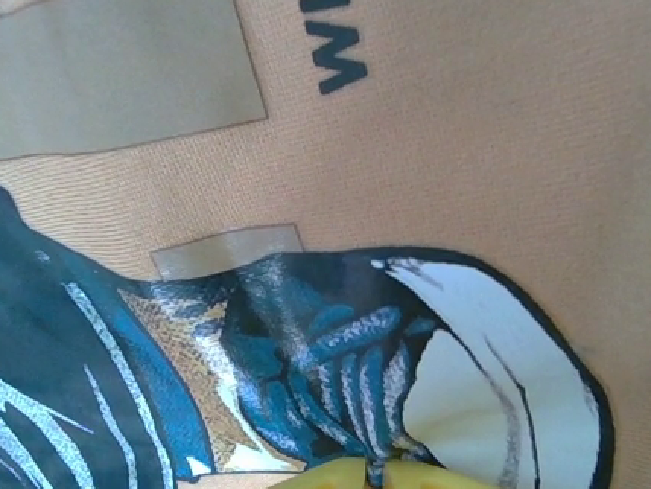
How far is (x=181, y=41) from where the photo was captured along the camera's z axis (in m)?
0.070

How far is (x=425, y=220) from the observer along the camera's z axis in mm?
71

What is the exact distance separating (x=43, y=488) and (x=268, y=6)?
0.112 m

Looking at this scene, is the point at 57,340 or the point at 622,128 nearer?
the point at 622,128

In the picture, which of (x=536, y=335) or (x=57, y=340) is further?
(x=57, y=340)

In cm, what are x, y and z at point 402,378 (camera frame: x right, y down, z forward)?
(1.1, 1.9, 8.2)

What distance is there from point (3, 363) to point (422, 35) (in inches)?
3.61

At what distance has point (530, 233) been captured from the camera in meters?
0.067

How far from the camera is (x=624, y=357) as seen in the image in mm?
72

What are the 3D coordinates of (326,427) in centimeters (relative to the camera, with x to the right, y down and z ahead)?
(0.0, 2.8, 9.0)

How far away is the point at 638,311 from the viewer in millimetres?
68

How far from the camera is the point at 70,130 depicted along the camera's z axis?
8.0cm

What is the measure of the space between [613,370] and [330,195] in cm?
4.2

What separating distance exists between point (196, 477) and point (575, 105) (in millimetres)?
88

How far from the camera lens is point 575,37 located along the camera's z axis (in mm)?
57

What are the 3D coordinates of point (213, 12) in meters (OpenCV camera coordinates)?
(-0.012, -0.025, 0.067)

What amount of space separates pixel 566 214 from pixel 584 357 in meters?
0.020

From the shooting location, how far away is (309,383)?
0.087 meters

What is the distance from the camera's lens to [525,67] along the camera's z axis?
0.060 m

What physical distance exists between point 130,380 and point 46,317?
0.017 meters
